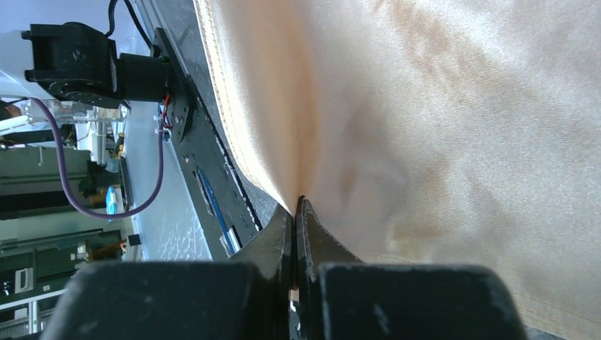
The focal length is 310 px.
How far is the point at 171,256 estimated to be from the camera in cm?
52.3

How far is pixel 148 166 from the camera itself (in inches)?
24.33

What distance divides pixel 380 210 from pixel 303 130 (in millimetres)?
60

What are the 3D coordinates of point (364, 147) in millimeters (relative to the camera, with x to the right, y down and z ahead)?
(35, -13, 166)

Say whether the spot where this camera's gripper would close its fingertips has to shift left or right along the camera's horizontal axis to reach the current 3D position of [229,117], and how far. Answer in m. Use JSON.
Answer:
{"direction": "left", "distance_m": 0.027}

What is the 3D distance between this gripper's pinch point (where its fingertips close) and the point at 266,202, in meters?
0.118

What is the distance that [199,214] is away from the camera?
0.389m

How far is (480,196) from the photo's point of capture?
4.99 inches

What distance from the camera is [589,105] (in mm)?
99

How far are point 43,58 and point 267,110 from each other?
346 millimetres

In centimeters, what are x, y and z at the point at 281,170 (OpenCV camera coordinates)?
(-0.7, 0.0, 13.0)

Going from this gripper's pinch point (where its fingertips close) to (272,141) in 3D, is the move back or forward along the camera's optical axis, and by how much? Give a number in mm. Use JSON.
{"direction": "back", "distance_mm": 20}

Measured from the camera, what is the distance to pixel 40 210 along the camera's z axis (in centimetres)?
450.5

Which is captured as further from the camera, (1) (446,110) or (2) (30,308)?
(2) (30,308)

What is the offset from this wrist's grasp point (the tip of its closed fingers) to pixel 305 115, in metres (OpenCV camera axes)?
(0.005, -0.045, 0.009)

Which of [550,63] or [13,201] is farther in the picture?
[13,201]

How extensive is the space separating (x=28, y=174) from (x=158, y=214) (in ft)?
17.233

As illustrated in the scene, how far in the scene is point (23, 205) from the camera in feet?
14.234

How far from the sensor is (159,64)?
0.416 meters

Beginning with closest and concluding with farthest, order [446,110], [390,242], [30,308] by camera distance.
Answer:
1. [446,110]
2. [390,242]
3. [30,308]

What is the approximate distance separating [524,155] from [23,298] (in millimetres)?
5207

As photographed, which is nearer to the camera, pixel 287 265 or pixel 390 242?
pixel 287 265

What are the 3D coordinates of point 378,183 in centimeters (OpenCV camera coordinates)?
(4.2, 0.7, 16.3)

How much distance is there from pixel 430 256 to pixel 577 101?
0.084 m

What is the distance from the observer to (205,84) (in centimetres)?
35.4

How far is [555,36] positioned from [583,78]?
0.057ft

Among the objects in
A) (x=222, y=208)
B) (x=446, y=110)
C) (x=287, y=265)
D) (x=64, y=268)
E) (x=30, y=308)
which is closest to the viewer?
(x=287, y=265)
